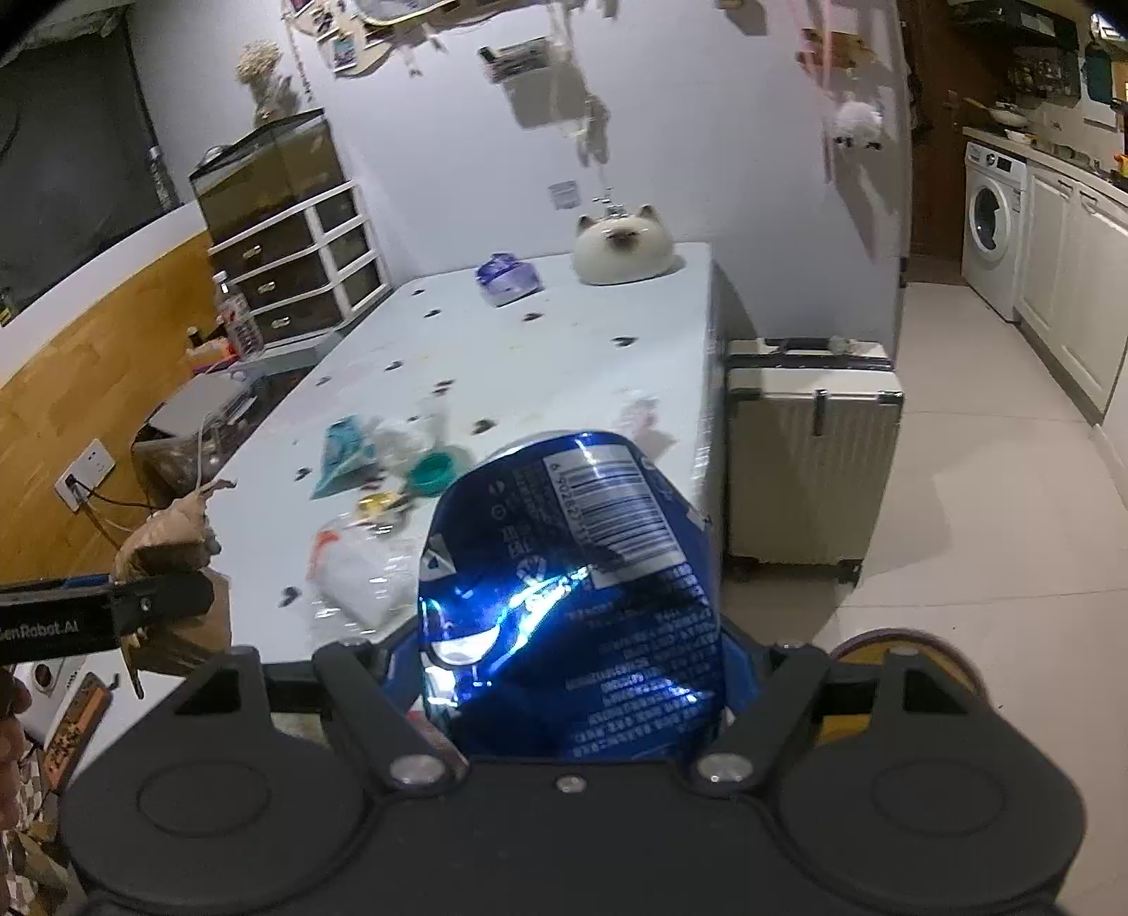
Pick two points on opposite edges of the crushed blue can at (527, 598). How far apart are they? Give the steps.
Real span ≈ 6.8 cm
Opposite edges: (419, 604), (710, 590)
Span in pixels = √((710 − 419)² + (604 − 590)²) = 291 px
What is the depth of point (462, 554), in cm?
12.0
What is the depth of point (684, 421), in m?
0.528
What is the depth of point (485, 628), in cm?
11.2
